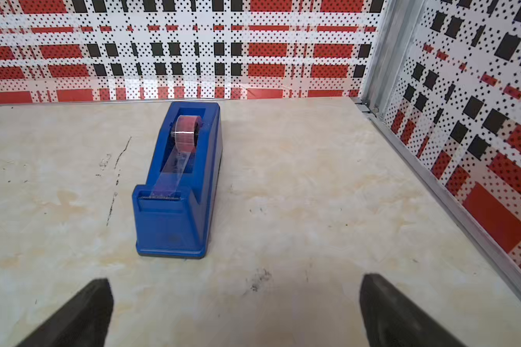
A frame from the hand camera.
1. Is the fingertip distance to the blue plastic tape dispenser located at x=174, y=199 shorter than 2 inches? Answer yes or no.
No
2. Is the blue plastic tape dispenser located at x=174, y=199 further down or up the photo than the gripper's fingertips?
Up
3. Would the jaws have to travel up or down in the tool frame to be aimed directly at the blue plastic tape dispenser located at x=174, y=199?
Down
